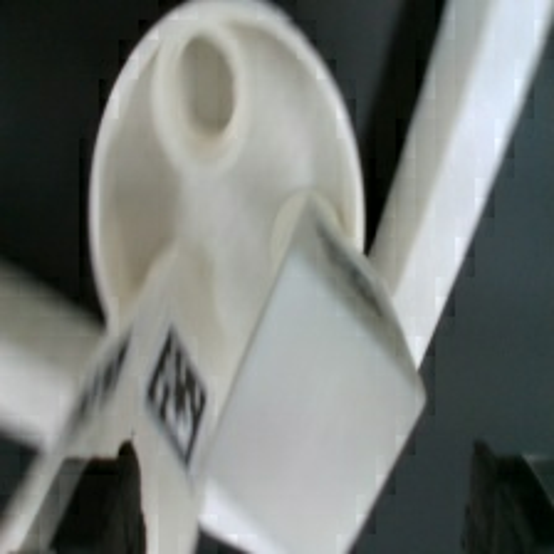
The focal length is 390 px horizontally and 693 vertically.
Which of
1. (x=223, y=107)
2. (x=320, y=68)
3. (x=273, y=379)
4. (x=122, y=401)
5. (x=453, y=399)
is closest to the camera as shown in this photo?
(x=273, y=379)

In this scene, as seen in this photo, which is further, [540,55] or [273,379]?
[540,55]

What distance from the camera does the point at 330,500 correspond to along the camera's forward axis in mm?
90

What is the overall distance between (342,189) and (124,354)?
0.304 feet

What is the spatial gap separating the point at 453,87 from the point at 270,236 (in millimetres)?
79

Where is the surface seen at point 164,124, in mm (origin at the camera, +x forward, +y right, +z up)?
(150, -45, 32)

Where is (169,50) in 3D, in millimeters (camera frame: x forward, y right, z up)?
(135, -38, 43)

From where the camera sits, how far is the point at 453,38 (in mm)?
154

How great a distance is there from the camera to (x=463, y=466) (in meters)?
0.223

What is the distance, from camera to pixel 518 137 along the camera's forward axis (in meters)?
0.179

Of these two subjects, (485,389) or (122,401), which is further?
(485,389)

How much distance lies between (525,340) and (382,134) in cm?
10.5

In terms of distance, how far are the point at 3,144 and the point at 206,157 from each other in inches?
3.27

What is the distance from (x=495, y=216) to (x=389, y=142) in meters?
0.059

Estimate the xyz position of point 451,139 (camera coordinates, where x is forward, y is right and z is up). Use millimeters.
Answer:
(144, 63, 28)

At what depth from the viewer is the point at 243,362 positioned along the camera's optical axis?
0.273ft

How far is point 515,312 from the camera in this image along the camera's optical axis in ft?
0.661

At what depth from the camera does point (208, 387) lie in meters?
0.140

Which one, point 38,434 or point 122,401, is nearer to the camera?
point 122,401

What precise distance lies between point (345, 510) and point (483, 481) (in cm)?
2.9

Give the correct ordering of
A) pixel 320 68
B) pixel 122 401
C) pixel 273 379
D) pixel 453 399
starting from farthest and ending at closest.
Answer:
pixel 453 399
pixel 320 68
pixel 122 401
pixel 273 379

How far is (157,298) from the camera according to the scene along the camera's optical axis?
13.5cm

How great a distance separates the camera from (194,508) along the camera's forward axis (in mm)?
120
